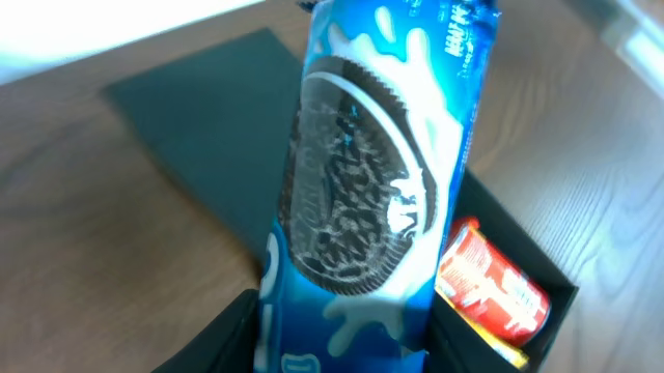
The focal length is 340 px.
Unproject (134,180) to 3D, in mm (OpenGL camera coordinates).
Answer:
(-173, 6, -290)

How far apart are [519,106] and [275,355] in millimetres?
530

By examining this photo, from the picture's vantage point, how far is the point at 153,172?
0.297 metres

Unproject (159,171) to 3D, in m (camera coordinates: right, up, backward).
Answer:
(-0.156, 0.014, -0.299)

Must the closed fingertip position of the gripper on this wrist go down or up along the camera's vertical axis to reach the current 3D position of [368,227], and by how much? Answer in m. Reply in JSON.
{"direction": "up", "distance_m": 0.025}

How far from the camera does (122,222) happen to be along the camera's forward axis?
0.274 metres

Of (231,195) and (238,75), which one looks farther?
(238,75)

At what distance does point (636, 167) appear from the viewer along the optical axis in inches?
20.46

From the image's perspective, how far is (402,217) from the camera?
71 millimetres

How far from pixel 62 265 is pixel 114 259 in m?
0.034

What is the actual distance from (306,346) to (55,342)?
256mm

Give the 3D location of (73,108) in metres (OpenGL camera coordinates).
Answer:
(-0.234, 0.071, -0.299)

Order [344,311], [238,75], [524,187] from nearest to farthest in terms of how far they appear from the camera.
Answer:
[344,311], [238,75], [524,187]

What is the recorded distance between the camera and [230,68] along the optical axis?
36.6 cm

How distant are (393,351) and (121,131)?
0.321 m

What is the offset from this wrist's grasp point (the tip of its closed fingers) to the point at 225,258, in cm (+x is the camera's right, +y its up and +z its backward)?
(-9.1, -2.7, -19.1)

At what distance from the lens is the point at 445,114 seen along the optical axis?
72 mm

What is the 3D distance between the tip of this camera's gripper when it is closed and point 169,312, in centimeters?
21.5

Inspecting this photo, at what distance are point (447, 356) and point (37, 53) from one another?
1.365 ft

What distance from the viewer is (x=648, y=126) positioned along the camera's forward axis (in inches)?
22.81

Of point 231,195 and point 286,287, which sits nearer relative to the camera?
point 286,287

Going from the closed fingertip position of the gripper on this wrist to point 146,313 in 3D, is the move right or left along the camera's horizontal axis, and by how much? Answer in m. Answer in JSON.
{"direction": "left", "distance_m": 0.141}

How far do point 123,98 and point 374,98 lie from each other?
32.8 cm

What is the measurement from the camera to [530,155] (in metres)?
0.457

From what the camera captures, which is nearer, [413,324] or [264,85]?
[413,324]

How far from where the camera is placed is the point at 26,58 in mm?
304

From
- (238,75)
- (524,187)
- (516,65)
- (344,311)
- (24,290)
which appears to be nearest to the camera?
(344,311)
